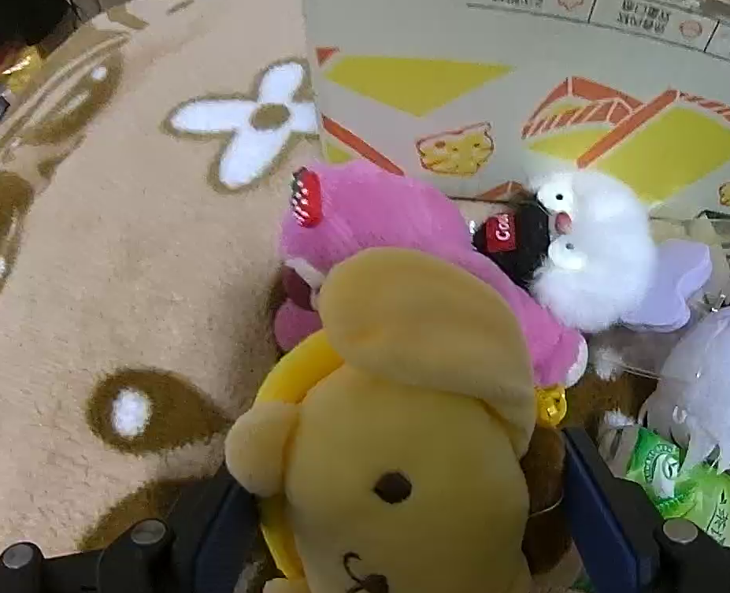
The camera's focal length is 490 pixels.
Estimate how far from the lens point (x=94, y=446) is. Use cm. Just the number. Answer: 16.1
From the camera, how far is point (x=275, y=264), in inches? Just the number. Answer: 7.5
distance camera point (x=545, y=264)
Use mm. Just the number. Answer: 150
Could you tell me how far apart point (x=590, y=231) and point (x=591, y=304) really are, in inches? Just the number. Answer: 0.9
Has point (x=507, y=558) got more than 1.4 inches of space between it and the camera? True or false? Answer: True
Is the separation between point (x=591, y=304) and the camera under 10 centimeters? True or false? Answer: False
